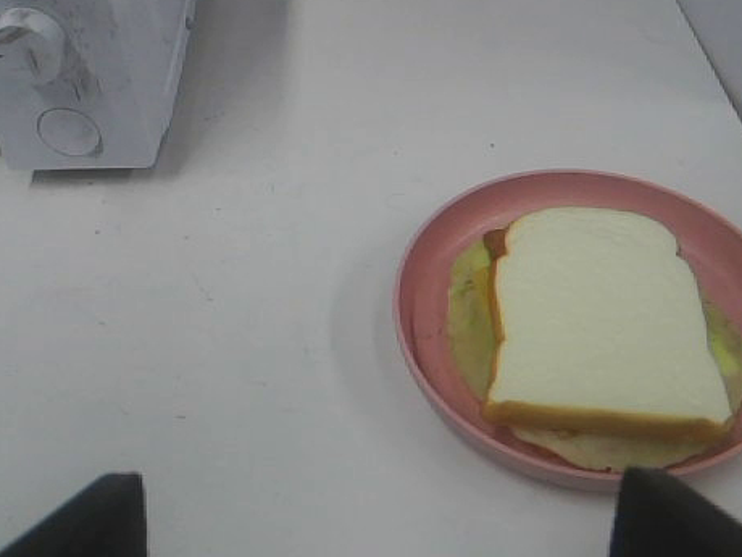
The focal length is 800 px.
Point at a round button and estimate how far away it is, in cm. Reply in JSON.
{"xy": [68, 131], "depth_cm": 49.2}
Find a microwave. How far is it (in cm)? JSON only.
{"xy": [50, 58], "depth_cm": 43.6}
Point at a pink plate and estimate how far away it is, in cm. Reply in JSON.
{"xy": [739, 278], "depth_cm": 44.8}
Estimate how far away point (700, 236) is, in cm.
46.5
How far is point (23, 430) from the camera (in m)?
0.412
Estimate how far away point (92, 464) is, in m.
0.399
